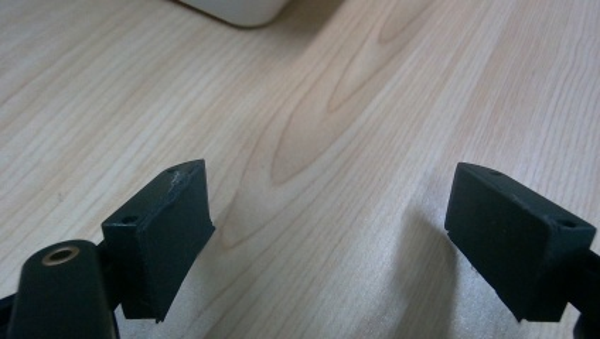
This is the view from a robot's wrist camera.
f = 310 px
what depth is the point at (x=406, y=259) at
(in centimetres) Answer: 9.9 centimetres.
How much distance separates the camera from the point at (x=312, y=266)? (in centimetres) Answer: 9.8 centimetres.
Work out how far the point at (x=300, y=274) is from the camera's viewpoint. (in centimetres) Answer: 9.7 centimetres.
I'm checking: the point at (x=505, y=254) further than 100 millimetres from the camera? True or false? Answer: False.
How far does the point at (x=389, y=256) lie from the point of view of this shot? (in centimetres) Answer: 9.9 centimetres.
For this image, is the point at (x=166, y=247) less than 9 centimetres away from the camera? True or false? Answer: True.
